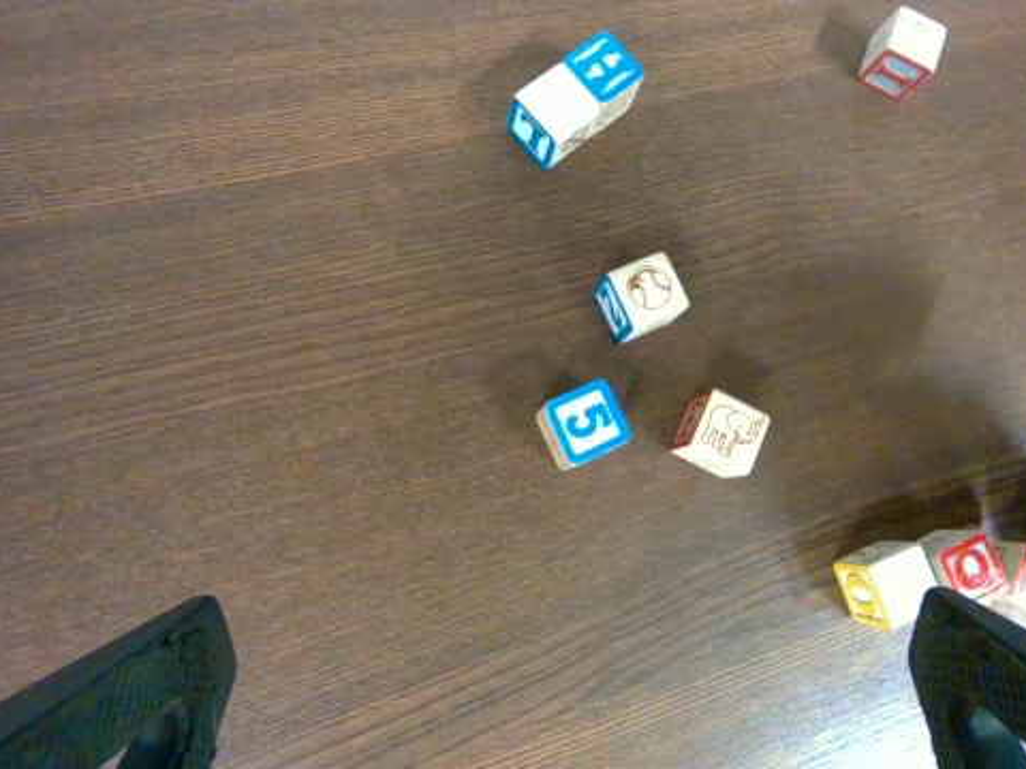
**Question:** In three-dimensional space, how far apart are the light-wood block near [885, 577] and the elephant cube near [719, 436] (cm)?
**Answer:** Looks like 10.0 cm.

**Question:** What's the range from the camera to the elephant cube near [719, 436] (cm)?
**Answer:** Roughly 31.4 cm from the viewpoint.

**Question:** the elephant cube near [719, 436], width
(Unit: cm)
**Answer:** The elephant cube near [719, 436]: about 3.7 cm.

